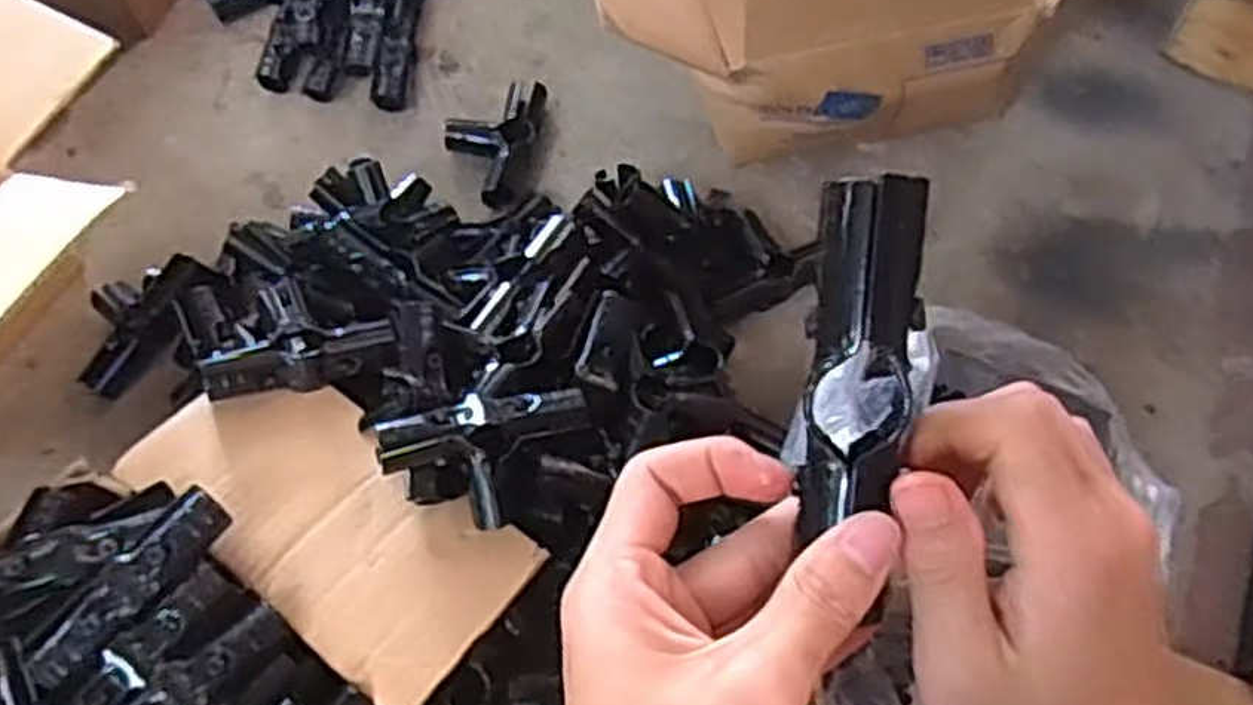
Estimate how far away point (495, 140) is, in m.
0.96
